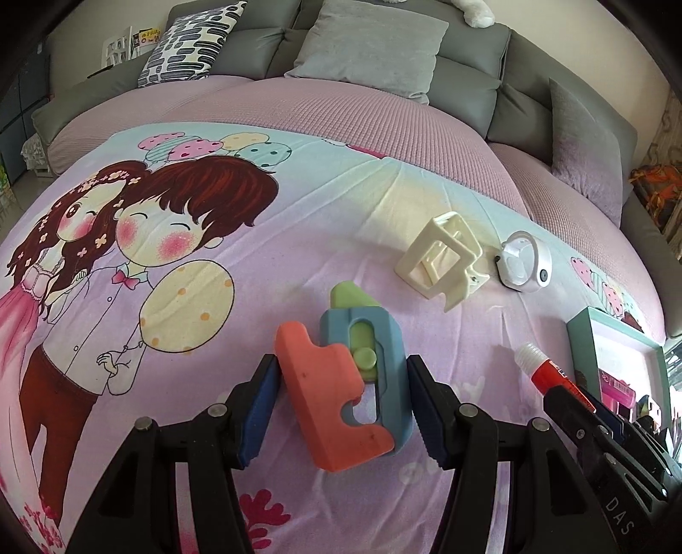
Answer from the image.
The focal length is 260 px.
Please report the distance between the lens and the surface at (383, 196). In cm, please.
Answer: 22.2
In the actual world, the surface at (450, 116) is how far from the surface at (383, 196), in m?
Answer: 0.624
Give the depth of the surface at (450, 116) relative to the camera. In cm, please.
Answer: 58.2
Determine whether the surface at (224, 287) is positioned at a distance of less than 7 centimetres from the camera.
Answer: No.
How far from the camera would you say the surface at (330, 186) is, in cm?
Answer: 21.7
